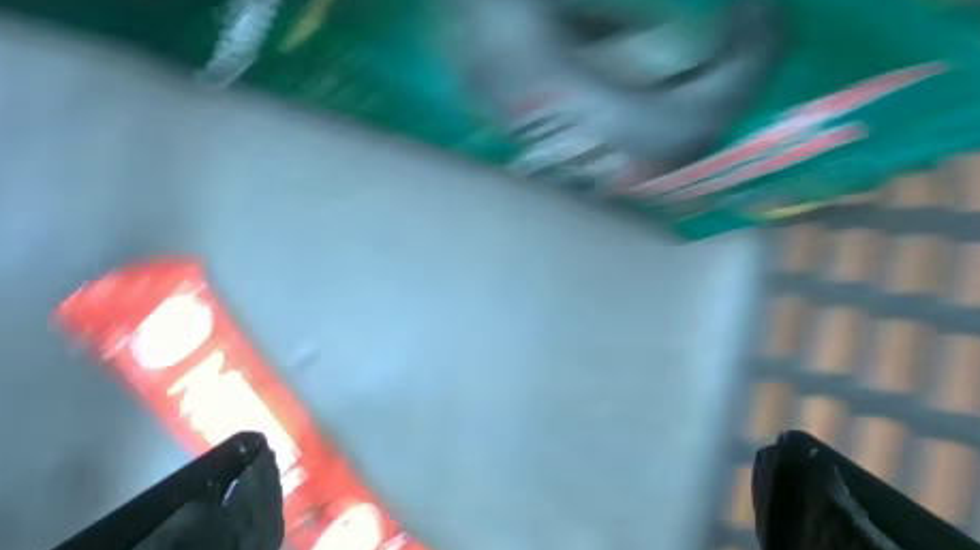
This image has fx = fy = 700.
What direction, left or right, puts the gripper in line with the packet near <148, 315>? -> left
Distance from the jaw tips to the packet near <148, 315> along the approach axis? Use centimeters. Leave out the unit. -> 8.2
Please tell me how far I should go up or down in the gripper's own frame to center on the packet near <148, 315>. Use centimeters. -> down 3.0
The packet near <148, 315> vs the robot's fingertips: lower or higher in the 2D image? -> higher
